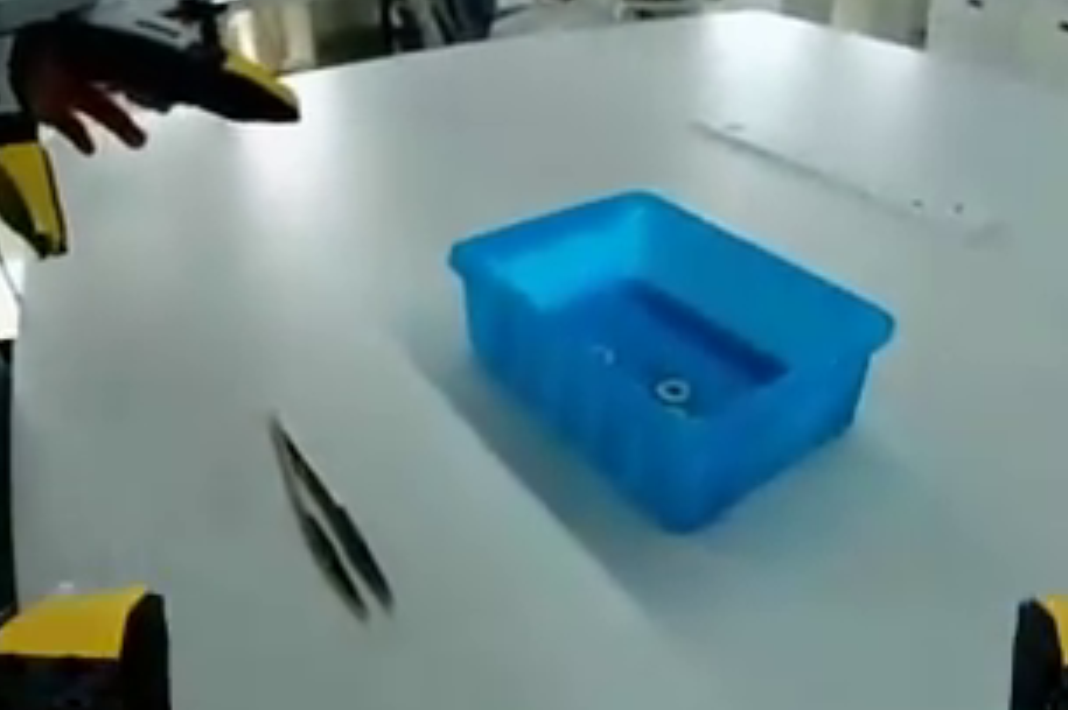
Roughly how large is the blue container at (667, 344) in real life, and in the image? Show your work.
True size ≈ 17.4 cm
Opposite edges: (453, 257), (819, 440)
Size in the image = √((819 - 453)² + (440 - 257)²) = 409 px
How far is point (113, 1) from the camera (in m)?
0.279
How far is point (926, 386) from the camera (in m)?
0.331
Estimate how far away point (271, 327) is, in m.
0.369
